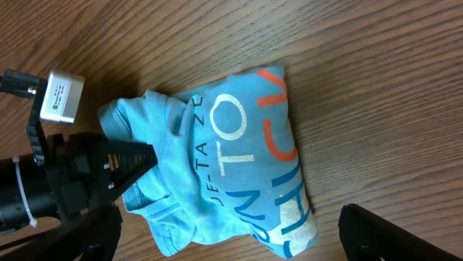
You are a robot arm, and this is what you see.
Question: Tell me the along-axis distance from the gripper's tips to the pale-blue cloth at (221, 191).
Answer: 11.3 centimeters

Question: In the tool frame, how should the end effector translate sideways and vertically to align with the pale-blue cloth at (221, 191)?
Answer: Left by 0.9 centimeters and down by 8.0 centimeters

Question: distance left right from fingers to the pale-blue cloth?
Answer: Left by 0.9 centimeters

